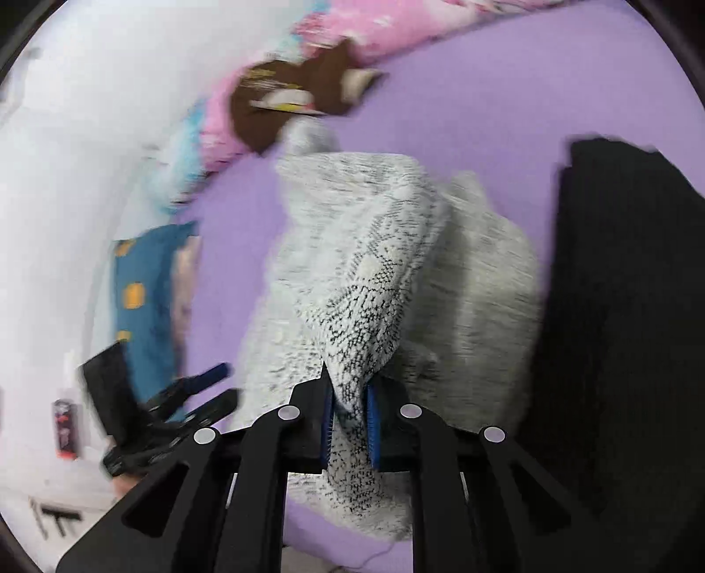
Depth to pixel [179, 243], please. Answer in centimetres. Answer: 77.1 cm.
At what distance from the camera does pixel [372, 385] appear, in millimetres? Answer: 94 mm.
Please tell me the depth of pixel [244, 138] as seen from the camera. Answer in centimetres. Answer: 68.1 cm.
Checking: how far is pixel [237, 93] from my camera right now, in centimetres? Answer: 62.0 cm.
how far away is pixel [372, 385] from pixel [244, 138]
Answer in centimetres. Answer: 83.3 cm.
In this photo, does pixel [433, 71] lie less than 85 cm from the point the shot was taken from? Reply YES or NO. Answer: YES.
